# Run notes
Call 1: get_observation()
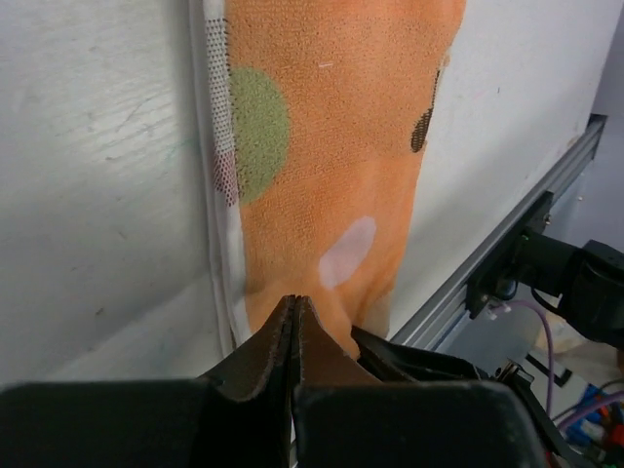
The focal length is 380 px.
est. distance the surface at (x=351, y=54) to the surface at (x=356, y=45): 0.4 cm
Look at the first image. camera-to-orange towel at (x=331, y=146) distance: 16.0 cm
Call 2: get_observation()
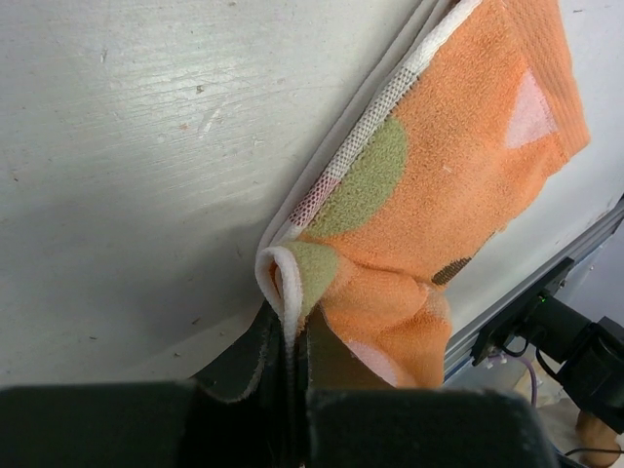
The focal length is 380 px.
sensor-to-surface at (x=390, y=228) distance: 15.0 cm
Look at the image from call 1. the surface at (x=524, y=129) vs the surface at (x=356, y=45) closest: The surface at (x=356, y=45)
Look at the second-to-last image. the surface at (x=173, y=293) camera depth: 15.2 cm
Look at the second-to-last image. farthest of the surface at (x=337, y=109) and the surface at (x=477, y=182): The surface at (x=477, y=182)
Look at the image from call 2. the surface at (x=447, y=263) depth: 19.7 cm
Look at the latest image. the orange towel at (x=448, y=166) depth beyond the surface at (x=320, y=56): 4.2 cm
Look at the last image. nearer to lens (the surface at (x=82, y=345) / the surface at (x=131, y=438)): The surface at (x=131, y=438)
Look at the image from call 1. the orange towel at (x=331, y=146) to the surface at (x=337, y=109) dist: 1.5 cm
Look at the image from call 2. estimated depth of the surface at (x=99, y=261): 10.0 cm
